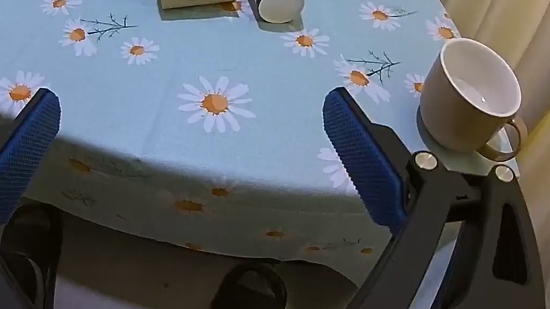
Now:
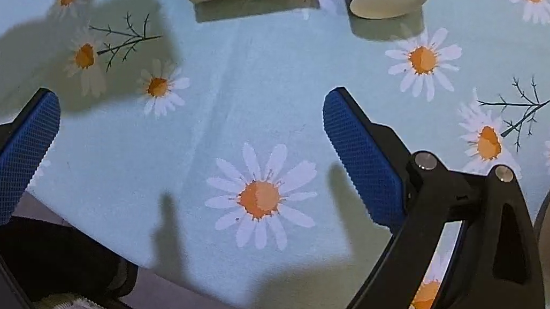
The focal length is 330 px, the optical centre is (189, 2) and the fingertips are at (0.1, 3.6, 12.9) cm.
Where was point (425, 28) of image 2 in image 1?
[304, 28]
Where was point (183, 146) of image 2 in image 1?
[158, 79]
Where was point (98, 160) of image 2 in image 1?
[91, 91]
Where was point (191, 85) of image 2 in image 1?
[161, 49]
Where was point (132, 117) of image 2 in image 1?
[119, 65]
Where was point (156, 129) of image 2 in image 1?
[138, 70]
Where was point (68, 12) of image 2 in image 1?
[61, 11]
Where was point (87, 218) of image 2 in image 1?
[81, 129]
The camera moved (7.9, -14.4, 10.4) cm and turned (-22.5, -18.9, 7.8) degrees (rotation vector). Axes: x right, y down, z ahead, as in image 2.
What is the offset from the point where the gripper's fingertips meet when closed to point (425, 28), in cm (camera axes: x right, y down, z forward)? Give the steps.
Same point in image 1: (304, 28)
Lens distortion: significant, but it mostly cancels in the depth
With the camera's turn undone = (304, 28) rotated by (22.5, 18.9, -7.8) degrees = (456, -145)
Disparity in y = -145 − 28 = -173 px
Pixels from centre = -145 − 2 = -147 px
Depth = (focal length × move down − pixels from centre × move ahead) / disparity = (330 × (-14.4) − (-147) × 10.4) / (-173) = (-4752 − (-1528.8)) / (-173) = -3223.2 / (-173) = 18.6 cm
Right of the camera ≈ 16.5 cm
Down from the camera ≈ 1.8 cm
From the fingertips = (right, down, depth) − fingertips = (16.5, 1.8, 18.6) − (0.1, 3.6, 12.9) = (16.4, -1.8, 5.7) cm
Between the fingers? no
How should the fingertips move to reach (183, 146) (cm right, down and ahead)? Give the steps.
Same point in image 1: (158, 79)
Lens distortion: small
With the camera's turn undone = (158, 79) rotated by (22.5, 18.9, -7.8) degrees = (271, -57)
Disparity in y = -57 − 146 = -203 px
Pixels from centre = -57 − 2 = -59 px
Depth = (focal length × move down − pixels from centre × move ahead) / disparity = (330 × (-14.4) − (-59) × 10.4) / (-203) = (-4752 − (-613.6)) / (-203) = -4138.4 / (-203) = 20.4 cm
Right of the camera ≈ -0.4 cm
Down from the camera ≈ 9.6 cm
From the fingertips = (right, down, depth) − fingertips = (-0.4, 9.6, 20.4) − (0.1, 3.6, 12.9) = (-0.5, 6.0, 7.5) cm
Between the fingers? no
